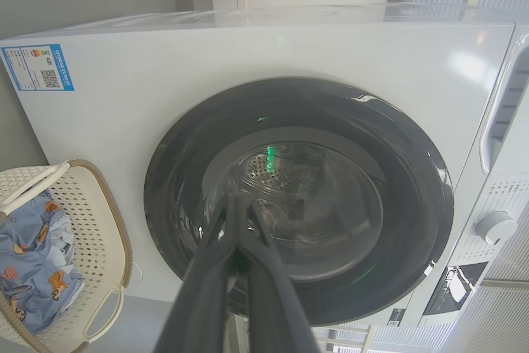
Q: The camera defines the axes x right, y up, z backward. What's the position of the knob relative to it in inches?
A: (14.4, -4.4, -16.0)
